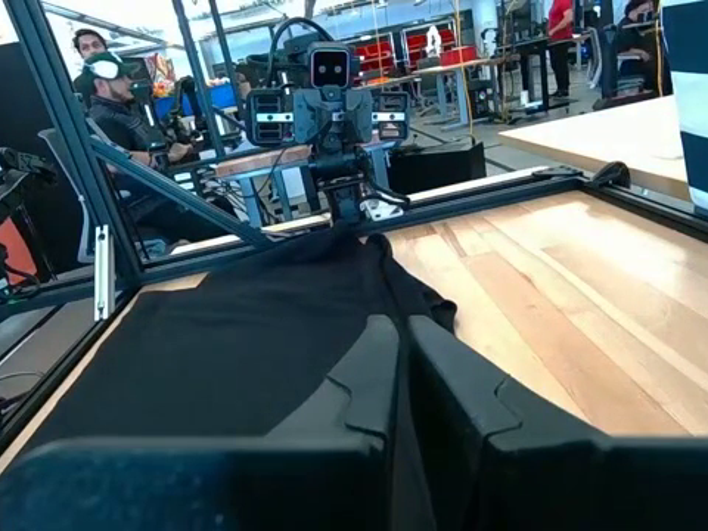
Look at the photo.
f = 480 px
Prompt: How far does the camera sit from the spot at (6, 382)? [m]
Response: Maybe 2.158 m.

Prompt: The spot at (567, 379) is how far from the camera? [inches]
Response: About 13.9 in.

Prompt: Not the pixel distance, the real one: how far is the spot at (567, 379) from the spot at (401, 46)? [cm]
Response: Looks like 483.0 cm.

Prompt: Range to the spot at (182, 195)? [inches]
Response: 29.0 in or so.

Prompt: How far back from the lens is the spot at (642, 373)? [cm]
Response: Estimated at 34.4 cm.

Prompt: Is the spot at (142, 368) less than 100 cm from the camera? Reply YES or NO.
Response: YES

